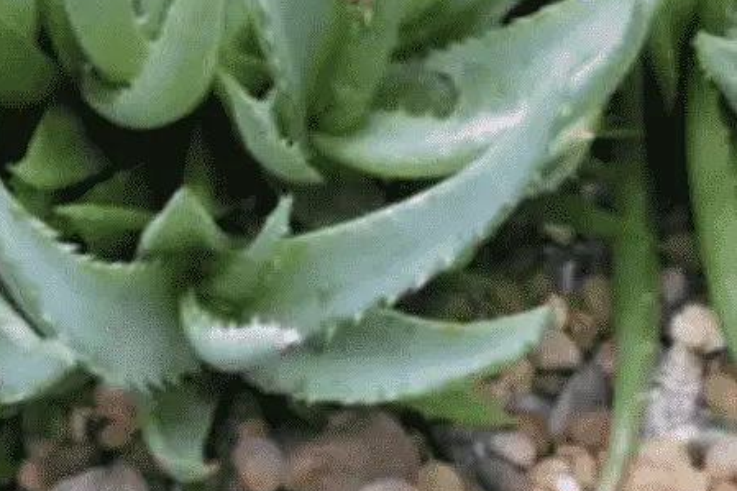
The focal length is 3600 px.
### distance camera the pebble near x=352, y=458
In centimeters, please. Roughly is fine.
~113 cm

